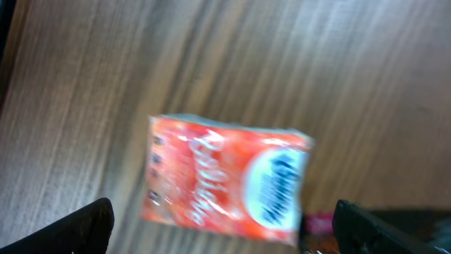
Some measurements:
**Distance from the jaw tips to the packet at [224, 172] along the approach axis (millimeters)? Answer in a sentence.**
Ignoring sideways offset, the packet at [224, 172] is ahead of the fingertips along the gripper's axis by 11 mm.

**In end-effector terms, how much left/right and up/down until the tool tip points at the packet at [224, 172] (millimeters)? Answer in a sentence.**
In the wrist camera view, aligning the jaws with the packet at [224, 172] takes a move of 1 mm right and 11 mm up.

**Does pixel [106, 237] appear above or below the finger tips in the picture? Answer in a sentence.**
In the picture, pixel [106, 237] is below the finger tips.

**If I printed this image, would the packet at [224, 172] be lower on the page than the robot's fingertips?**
No.

